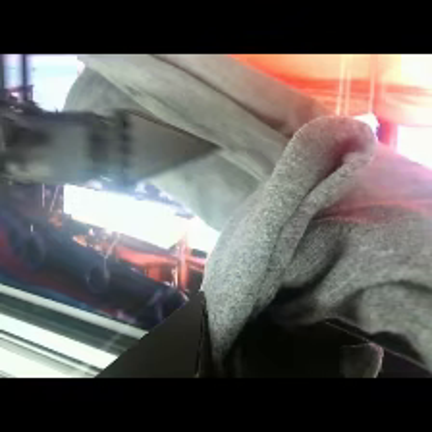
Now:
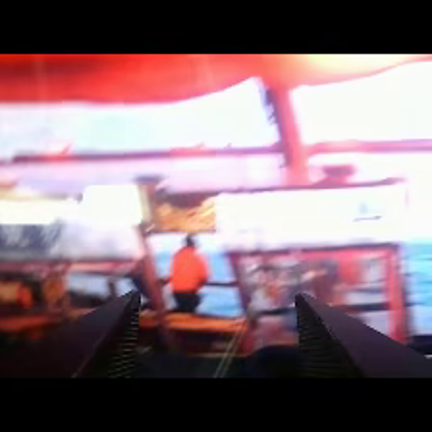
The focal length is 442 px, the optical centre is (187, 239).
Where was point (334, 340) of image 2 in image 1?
on the gripper
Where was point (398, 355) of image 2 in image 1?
on the gripper
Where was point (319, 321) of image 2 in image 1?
on the gripper
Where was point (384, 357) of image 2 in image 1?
on the gripper
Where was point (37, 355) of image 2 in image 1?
on the gripper
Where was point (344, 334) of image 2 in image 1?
on the gripper
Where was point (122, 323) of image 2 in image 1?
on the gripper
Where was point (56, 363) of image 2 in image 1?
on the gripper
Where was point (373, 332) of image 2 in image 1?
on the gripper
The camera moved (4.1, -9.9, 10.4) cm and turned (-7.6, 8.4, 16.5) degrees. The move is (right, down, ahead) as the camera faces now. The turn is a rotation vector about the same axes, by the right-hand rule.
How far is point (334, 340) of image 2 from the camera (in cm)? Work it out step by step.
Match in image 1: it moves with the camera, so can't triangulate
Depth by eye: about 13.2 cm
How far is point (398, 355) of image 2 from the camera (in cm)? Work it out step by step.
Match in image 1: it moves with the camera, so can't triangulate
Depth by eye: about 11.1 cm
